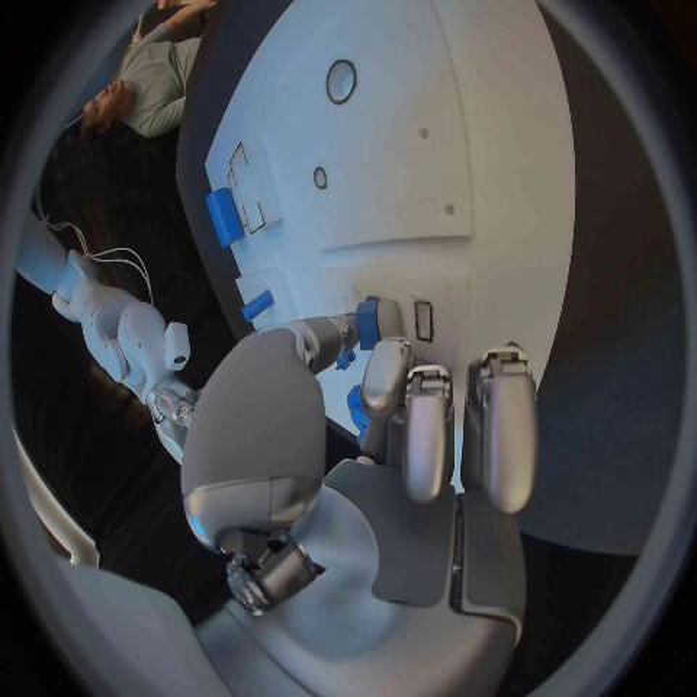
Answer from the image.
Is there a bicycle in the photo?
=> No, there isn't.
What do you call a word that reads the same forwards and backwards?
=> It is called a palindrome.
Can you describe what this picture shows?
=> A grey robot hand is holding a blue piece over a white board with outlined holes and slots, with another robot arm and a person in the background.
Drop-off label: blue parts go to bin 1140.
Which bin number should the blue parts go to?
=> The blue parts should go to bin 1140.
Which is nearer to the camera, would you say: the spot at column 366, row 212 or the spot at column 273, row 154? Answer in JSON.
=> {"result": "spot at column 366, row 212"}
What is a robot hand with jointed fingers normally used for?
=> It is used for gripping and handling objects.
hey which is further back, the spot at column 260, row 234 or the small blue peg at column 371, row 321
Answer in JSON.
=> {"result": "spot at column 260, row 234"}
